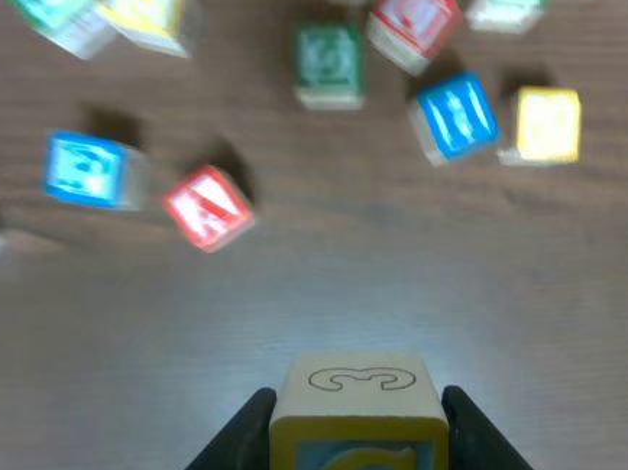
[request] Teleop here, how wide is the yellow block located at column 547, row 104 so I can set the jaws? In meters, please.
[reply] ~0.032 meters
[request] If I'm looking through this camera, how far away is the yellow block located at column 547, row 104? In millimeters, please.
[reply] ~226 millimeters
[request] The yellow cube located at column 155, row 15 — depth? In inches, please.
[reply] ~8.3 inches
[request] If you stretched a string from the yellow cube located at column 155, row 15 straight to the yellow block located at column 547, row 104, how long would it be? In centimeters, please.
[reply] ~18.8 centimeters
